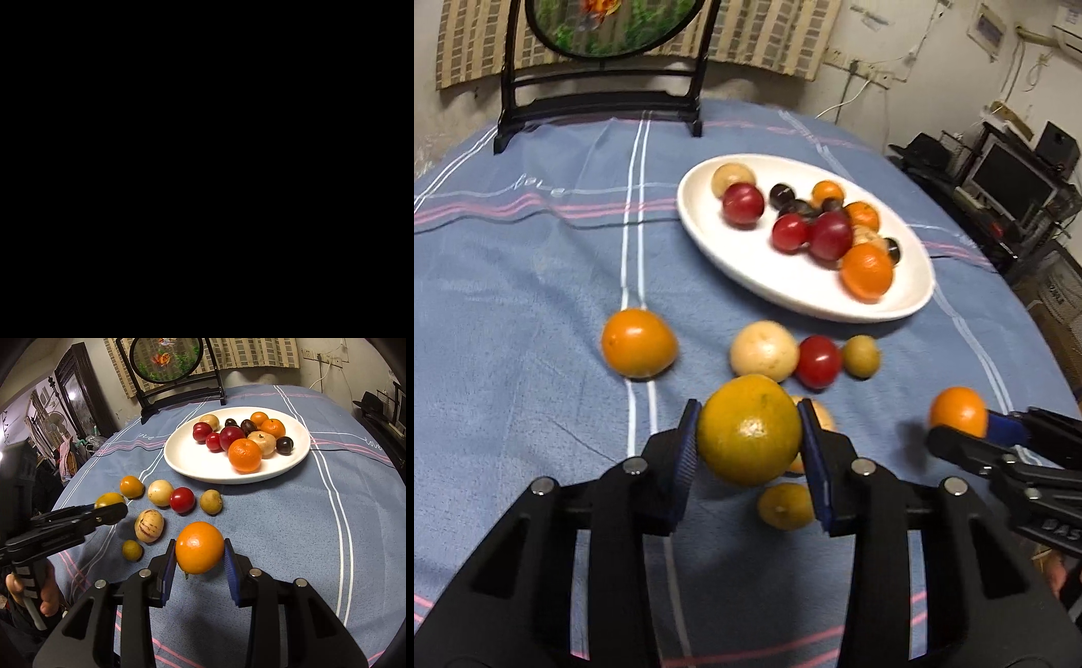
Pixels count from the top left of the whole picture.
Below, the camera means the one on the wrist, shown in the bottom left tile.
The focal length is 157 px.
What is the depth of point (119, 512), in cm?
15.3
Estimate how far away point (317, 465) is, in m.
0.18
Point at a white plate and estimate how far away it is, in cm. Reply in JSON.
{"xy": [187, 460], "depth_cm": 26.2}
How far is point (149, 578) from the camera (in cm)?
7.1
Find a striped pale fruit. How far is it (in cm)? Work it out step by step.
Location: (149, 525)
Endpoints: (143, 542), (154, 509)
Size in the image = √((154 − 143)² + (542 − 509)²) = 35 px
Physical size ≈ 4.1 cm
Distance from the camera = focal length × physical size / size in the image = 157 × 4.1 / 35 = 18.4 cm
